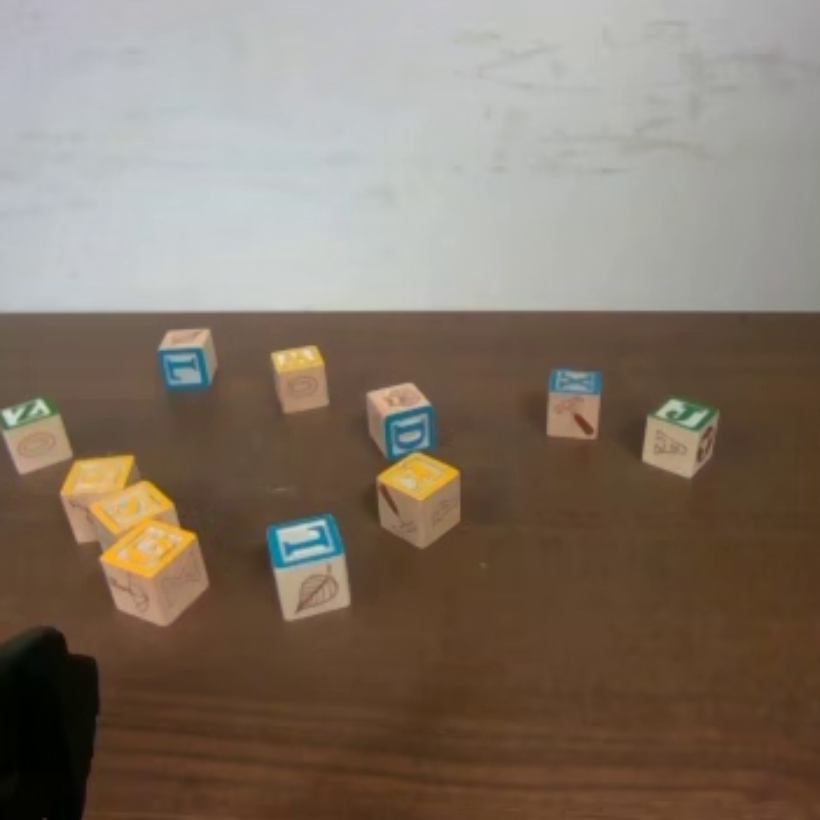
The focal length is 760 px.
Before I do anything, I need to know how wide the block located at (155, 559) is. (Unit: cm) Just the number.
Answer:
4.8
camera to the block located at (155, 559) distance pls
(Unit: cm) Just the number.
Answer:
32.4
